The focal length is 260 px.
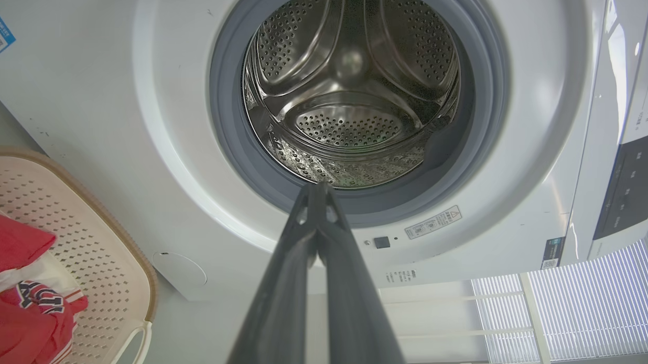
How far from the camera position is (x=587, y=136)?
0.887 feet

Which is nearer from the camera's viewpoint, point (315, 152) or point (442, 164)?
point (442, 164)

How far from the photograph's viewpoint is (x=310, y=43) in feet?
1.997

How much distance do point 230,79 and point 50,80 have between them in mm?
237

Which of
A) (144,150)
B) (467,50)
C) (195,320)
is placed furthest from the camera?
(195,320)

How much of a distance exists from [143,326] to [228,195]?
0.217 m

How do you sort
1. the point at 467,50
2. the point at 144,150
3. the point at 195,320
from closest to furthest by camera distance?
the point at 467,50 < the point at 144,150 < the point at 195,320

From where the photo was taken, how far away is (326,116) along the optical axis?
0.705 m

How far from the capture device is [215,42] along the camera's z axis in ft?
0.919

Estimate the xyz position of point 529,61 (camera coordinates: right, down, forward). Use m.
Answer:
(0.205, -0.120, 0.251)

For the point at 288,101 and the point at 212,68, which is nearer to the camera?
the point at 212,68

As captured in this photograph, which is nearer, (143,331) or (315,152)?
(143,331)

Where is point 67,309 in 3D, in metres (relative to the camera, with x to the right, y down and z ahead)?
(-0.336, 0.167, 0.324)

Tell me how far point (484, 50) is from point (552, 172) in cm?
16.8

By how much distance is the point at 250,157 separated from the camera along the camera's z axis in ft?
1.216

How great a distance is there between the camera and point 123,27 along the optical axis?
260mm

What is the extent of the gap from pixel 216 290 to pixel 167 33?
18.45 inches

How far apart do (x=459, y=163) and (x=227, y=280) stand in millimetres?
456

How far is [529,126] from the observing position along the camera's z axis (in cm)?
28.5

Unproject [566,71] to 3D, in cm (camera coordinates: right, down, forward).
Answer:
(24.1, -11.0, 24.7)

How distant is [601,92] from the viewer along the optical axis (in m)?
0.244

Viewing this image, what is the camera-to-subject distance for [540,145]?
29.3 centimetres

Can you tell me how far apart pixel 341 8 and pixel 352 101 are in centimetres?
21.3
